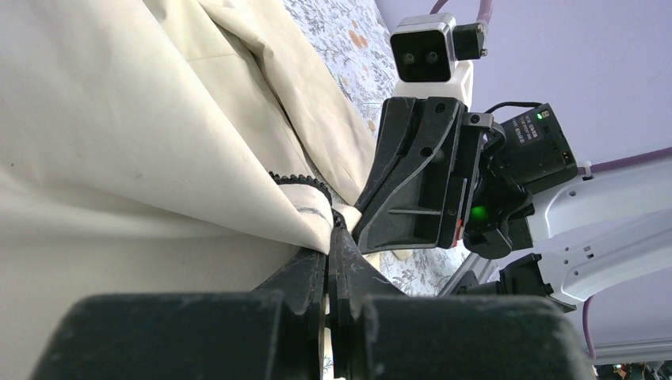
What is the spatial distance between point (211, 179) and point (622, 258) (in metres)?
0.458

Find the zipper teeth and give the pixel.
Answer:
(296,180)

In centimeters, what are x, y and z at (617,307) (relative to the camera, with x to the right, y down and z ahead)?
(58.2, 23.7, 70.0)

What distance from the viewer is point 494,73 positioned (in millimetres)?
763

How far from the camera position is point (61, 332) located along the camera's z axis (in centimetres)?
3.2

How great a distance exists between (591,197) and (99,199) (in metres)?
0.376

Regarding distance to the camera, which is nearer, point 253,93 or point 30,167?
point 30,167

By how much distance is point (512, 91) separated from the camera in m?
0.750

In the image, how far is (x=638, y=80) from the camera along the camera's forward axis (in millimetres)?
638

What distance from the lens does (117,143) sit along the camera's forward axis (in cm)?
14.0

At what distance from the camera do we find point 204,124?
13.2 cm

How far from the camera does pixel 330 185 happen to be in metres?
0.387

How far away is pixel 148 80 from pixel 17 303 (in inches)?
4.69

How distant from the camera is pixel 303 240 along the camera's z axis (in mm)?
111

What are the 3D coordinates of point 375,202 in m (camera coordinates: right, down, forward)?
(0.022, 0.005, 0.197)

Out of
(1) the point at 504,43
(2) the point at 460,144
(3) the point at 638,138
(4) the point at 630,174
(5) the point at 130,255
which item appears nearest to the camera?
(5) the point at 130,255

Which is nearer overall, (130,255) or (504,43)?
(130,255)

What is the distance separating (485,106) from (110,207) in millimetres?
796
